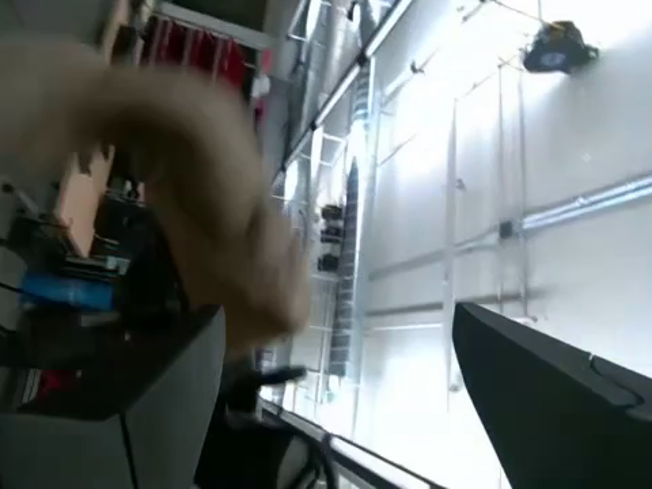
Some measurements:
What distance separates the spot at pixel (427,394) from the camera? (Unit: feet) A rough figure will do. Leave out the unit.
Answer: 11
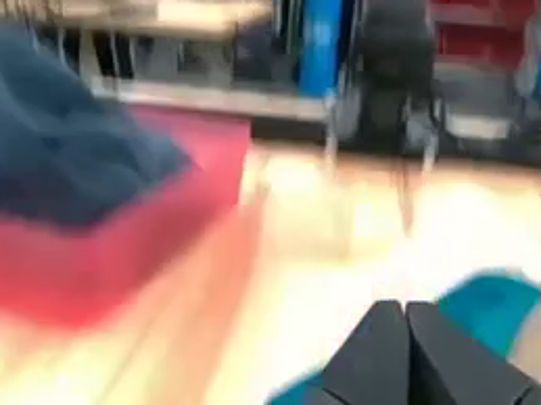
What distance separates the spot at pixel (268,186) from the camera? (Unit: feet) A rough figure will do. Leave out the unit.
Answer: 2
